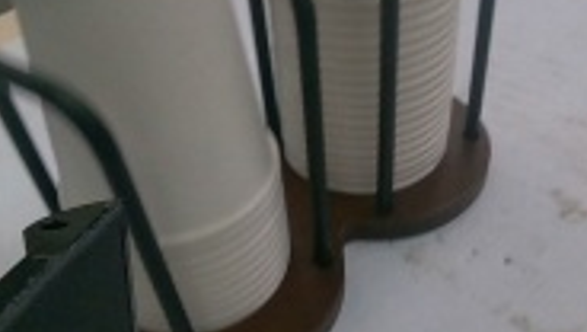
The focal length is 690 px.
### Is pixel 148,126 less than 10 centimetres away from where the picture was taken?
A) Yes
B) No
B

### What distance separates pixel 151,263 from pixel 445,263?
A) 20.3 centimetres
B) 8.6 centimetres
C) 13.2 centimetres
C

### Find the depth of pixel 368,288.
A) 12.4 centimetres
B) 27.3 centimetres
B

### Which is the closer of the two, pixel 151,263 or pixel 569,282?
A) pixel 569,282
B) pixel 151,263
B

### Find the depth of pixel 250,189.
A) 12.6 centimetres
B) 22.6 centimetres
B

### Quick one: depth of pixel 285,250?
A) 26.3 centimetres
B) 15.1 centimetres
A

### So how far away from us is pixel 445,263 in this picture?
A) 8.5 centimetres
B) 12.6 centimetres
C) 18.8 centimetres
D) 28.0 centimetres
D

